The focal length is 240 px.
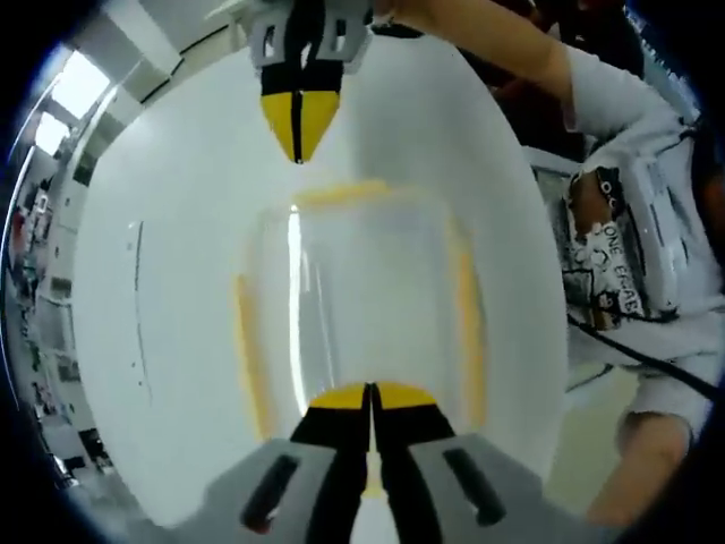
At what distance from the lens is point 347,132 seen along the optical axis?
0.230 metres

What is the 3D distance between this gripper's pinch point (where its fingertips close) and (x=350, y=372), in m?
0.079

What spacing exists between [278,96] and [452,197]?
0.560ft

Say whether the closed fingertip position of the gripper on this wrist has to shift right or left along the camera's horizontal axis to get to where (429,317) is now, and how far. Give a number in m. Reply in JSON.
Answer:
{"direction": "right", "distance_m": 0.056}

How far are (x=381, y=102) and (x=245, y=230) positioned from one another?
21.5 centimetres

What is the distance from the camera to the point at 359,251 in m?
0.208

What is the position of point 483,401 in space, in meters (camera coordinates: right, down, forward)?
(0.107, 0.120, 0.176)

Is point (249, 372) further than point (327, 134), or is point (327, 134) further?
point (327, 134)

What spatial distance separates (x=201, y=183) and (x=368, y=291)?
0.261 meters

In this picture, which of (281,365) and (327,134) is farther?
(327,134)

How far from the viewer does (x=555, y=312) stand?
18.1cm

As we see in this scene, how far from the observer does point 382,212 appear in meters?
0.212

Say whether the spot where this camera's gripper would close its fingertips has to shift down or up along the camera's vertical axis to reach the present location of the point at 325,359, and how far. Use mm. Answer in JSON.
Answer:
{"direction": "down", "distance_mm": 27}

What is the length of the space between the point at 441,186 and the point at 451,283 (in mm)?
93

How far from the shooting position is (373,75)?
0.245m

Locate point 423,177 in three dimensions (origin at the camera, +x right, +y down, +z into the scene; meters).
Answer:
(0.054, -0.090, 0.213)

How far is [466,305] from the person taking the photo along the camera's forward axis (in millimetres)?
192

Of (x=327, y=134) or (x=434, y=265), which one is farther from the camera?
(x=327, y=134)

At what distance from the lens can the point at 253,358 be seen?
0.203m

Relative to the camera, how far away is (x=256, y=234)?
22.1 cm

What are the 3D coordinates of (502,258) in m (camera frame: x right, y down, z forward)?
(0.125, -0.011, 0.195)

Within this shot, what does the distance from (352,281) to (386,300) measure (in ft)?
0.109

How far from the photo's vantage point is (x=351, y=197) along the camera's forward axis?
217 millimetres

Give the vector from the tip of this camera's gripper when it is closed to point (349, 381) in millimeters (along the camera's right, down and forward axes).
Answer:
(-13, 46, 67)

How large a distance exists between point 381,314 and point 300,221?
0.373 ft
